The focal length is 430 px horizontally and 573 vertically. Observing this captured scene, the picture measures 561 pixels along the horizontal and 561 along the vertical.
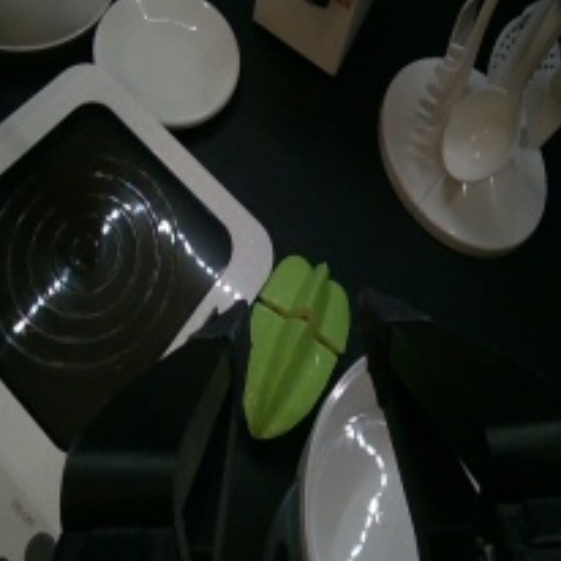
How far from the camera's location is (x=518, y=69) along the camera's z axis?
0.283 m

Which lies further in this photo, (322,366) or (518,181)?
(518,181)

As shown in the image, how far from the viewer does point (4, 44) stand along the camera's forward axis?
0.318 metres

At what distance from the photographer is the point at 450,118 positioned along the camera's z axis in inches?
12.82

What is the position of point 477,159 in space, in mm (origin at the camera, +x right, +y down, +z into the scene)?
(151, -70, 323)

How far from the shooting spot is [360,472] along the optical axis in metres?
0.256

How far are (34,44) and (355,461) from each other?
0.326 m

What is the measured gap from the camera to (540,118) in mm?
294

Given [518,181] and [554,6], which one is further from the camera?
[518,181]

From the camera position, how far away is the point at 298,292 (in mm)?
274

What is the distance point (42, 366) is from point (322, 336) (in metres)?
0.162

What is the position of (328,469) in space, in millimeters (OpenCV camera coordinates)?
(27, 81, 246)

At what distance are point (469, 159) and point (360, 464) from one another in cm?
19.3

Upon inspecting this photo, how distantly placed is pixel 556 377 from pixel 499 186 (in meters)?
0.123

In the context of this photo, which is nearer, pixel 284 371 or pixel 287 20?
pixel 284 371

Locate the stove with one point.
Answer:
(85,243)

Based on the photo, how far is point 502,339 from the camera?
32.3 cm

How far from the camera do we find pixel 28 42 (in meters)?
0.322
